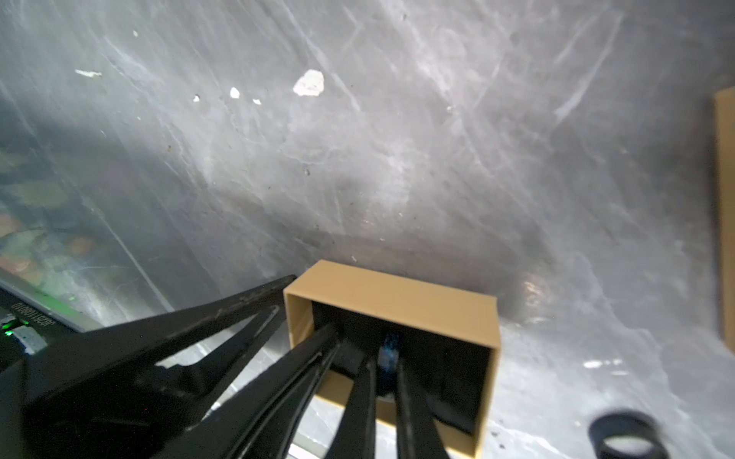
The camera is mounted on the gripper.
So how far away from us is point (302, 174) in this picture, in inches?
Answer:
4.3 in.
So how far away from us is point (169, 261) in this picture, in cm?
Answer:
15.5 cm.
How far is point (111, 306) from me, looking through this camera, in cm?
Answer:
19.0 cm.
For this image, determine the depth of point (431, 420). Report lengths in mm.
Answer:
67 mm.
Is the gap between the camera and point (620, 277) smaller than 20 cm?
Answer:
Yes.
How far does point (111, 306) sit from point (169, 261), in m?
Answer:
0.087 m.
